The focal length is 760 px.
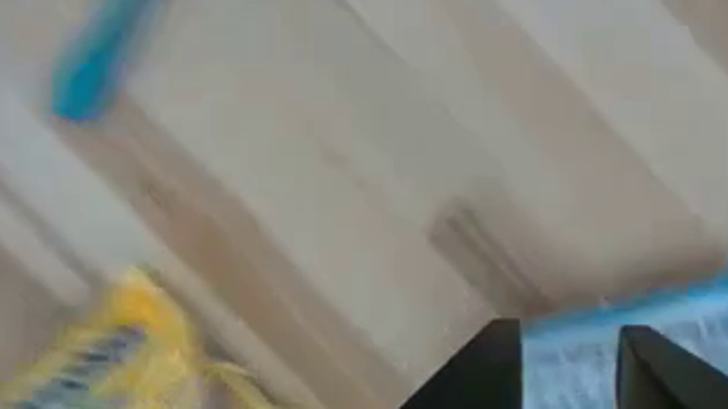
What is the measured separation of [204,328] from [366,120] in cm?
12.2

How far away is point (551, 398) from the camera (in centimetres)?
27.4

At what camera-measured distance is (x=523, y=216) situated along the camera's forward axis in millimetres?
303

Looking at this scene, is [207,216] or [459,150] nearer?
[459,150]

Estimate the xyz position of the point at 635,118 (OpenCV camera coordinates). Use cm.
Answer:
(10.5, -3.4, 28.2)

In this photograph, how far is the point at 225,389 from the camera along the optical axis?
0.334 meters

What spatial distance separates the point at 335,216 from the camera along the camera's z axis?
0.327 meters

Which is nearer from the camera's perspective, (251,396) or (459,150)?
(459,150)

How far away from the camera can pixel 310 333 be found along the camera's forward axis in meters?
0.342

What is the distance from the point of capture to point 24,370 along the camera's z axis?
357 mm

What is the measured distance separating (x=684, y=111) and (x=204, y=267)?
0.701ft

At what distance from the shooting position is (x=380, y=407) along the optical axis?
340mm

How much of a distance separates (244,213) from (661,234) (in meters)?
0.175

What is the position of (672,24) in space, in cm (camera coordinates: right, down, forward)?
(11.6, -6.8, 27.2)

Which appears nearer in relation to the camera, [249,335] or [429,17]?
[429,17]

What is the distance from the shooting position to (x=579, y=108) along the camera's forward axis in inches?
11.34

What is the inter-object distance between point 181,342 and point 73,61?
12.6cm

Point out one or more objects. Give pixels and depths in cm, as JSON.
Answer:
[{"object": "blue-and-white packet", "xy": [577, 405], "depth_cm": 27.0}]
